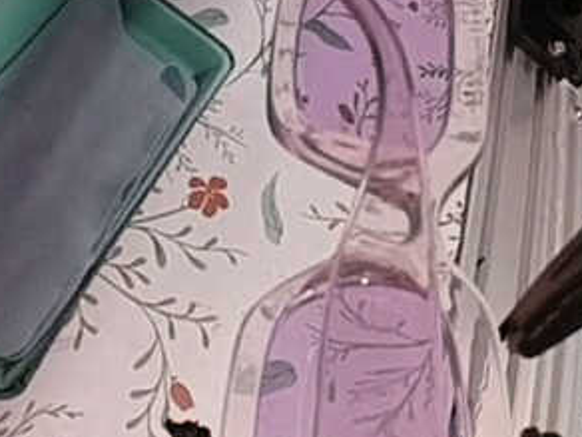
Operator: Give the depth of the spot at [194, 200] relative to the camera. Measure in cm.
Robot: ~25.8 cm
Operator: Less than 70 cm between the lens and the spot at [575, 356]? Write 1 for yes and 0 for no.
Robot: 1
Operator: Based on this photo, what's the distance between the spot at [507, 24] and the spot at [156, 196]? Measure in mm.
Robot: ~284 mm
